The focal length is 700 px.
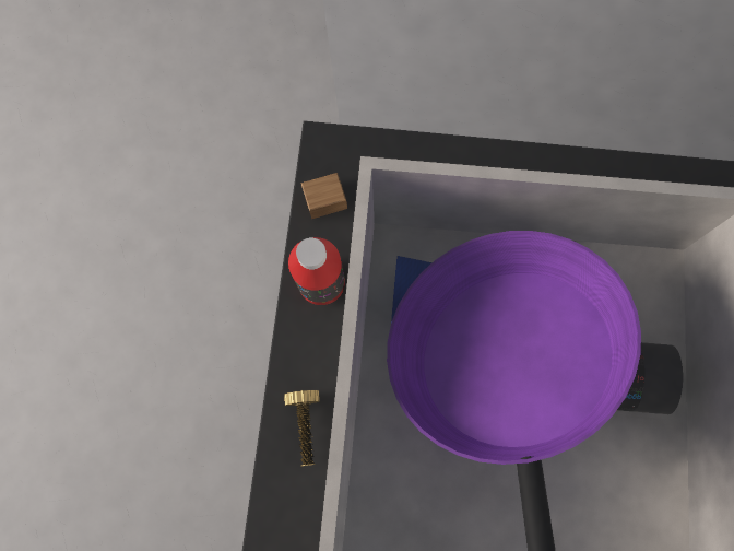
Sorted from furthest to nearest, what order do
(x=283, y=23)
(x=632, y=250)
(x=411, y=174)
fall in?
(x=283, y=23), (x=632, y=250), (x=411, y=174)

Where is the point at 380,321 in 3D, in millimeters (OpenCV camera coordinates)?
(16, 54, 825)

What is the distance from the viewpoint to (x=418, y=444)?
0.789 m

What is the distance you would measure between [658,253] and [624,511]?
0.993 feet

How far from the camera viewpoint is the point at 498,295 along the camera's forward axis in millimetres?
733

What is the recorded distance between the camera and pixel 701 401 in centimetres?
75.4

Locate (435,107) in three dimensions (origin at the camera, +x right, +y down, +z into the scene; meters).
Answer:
(0.127, -0.311, 1.301)

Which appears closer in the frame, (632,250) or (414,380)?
(414,380)

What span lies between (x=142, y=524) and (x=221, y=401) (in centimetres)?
26.6

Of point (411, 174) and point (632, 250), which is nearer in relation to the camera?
point (411, 174)

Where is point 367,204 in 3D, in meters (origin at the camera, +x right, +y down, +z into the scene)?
(0.001, -0.069, 0.685)

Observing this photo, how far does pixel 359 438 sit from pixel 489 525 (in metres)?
0.170

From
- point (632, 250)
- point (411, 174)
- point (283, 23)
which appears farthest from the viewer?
point (283, 23)

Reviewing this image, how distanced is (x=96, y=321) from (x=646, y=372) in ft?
3.648

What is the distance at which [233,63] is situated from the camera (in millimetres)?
1595

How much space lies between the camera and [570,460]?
2.559ft

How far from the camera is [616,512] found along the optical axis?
0.765 metres

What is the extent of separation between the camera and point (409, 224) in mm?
847

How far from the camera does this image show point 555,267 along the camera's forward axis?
2.340 feet

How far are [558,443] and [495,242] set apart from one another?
0.709 ft

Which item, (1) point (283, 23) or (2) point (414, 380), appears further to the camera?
(1) point (283, 23)

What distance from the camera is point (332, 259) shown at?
2.440ft

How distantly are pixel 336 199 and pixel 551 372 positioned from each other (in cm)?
32.4
